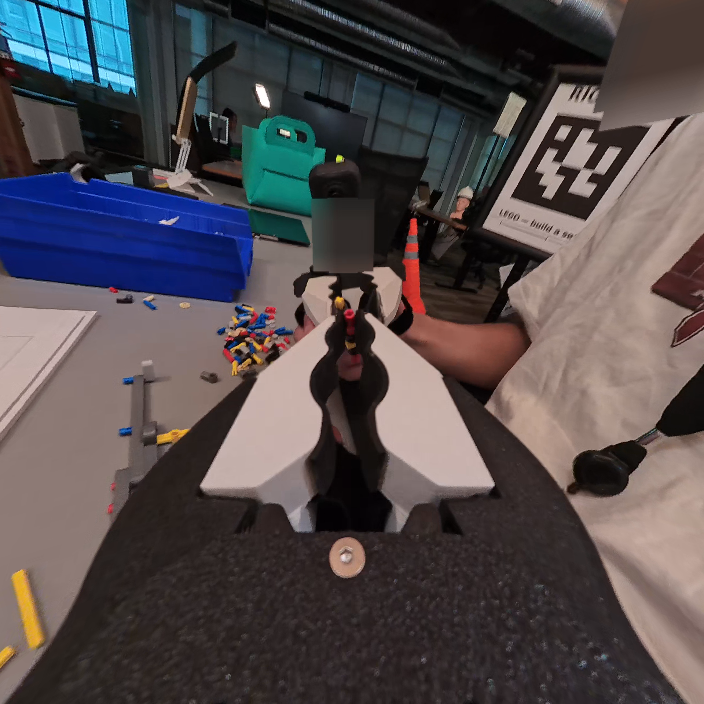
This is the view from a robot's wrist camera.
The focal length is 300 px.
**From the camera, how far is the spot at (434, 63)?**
Approx. 15.8 feet

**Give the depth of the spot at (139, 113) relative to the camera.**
Approx. 16.0 feet

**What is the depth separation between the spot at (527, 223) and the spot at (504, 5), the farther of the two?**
Approx. 7.4 feet

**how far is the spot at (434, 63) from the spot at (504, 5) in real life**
Approx. 7.8 feet

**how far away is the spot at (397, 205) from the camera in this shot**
Approx. 3.8 feet

